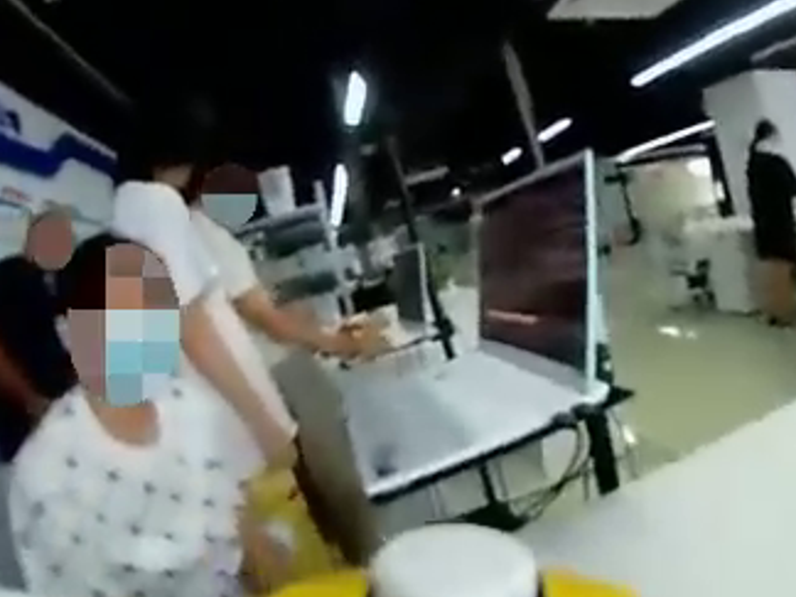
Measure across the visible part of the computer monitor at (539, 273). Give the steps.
Actual size: about 22.9 cm
Opposite edges: (539, 173), (539, 367)
Size in the image = 367 - 173 = 194 px
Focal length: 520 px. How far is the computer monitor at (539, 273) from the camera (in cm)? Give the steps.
Distance = focal length * actual size / size in the image = 520 * 22.9 / 194 = 61.4 cm
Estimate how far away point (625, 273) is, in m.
5.26
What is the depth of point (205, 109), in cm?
93.6
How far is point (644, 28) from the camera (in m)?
3.64
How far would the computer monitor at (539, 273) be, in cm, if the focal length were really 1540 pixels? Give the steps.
Distance = focal length * actual size / size in the image = 1540 * 22.9 / 194 = 181.8 cm
